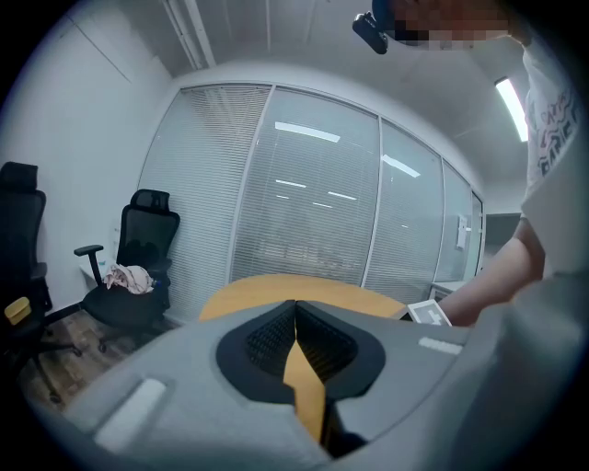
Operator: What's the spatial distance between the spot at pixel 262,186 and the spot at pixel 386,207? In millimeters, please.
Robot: about 1080 mm
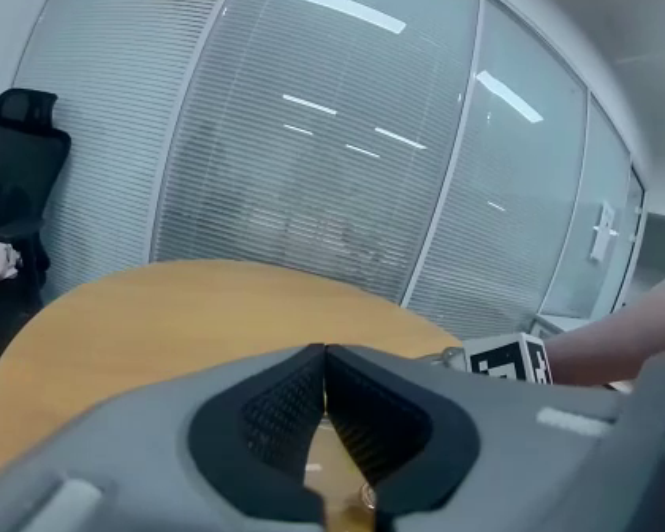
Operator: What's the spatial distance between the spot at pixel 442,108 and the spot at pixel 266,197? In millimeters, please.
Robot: about 826 mm
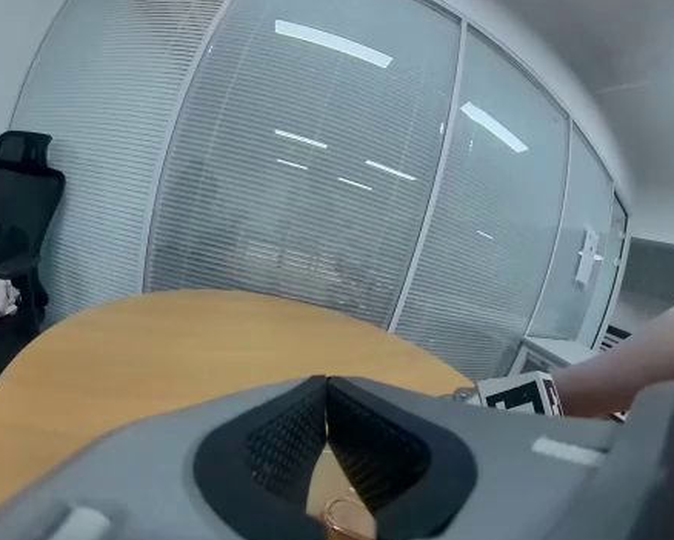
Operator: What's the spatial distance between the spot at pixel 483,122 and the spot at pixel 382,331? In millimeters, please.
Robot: about 1140 mm
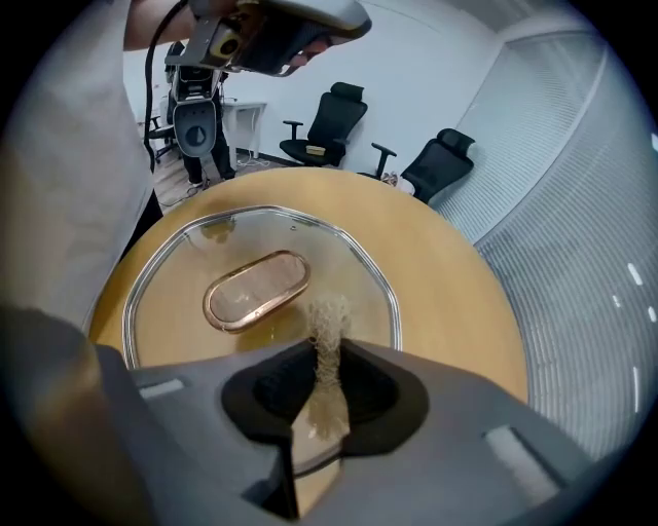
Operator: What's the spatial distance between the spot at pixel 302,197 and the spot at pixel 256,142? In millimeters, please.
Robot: about 2227 mm
